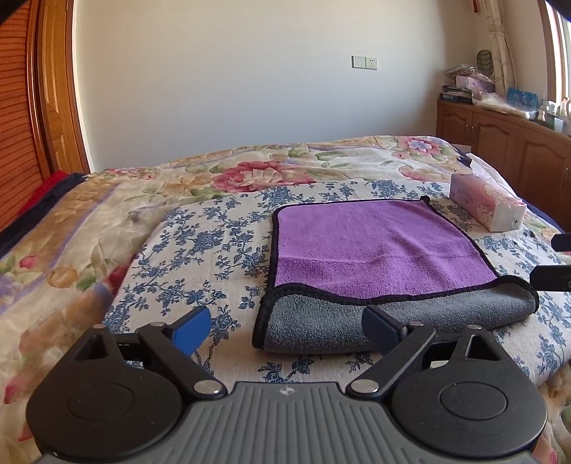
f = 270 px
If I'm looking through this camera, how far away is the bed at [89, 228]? About 0.46 m
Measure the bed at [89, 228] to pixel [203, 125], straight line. About 1.26 m
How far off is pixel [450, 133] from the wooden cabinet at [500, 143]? About 0.49 m
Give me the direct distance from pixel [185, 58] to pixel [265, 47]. About 0.49 m
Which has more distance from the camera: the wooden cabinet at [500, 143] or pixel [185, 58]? Pixel [185, 58]
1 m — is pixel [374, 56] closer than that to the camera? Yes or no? No
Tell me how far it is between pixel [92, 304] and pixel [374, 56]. About 1.87 m
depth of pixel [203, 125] About 1.49 m
